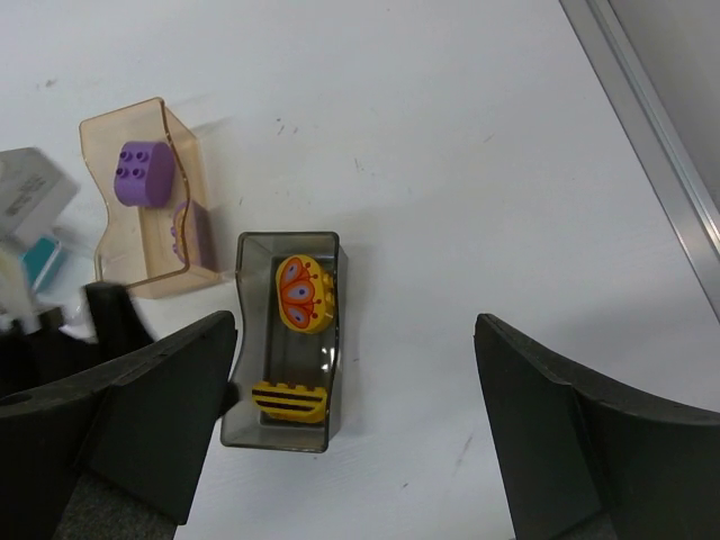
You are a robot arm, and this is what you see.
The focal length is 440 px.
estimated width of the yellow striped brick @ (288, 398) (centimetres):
3
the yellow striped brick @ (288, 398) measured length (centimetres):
6
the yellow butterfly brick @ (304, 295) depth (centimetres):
36
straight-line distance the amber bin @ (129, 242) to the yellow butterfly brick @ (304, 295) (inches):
8
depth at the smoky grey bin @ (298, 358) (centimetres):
38
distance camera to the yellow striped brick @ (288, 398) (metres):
0.35
